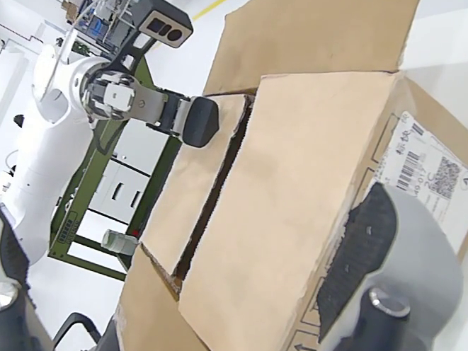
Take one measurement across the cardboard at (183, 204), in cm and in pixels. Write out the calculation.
Actual size ≈ 22.1 cm
Edge pixels: (158, 263), (230, 96)
Apparent size = √((230 - 158)² + (263 - 96)²) = 182 px
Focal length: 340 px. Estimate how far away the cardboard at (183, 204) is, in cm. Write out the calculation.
Distance from the camera = focal length × actual size / apparent size = 340 × 22.1 / 182 = 41.3 cm
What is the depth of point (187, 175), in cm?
42.9
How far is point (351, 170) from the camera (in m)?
0.210
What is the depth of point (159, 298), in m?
0.380
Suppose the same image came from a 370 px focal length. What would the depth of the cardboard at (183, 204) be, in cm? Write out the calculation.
Distance from the camera = focal length × actual size / apparent size = 370 × 22.1 / 182 = 44.9 cm
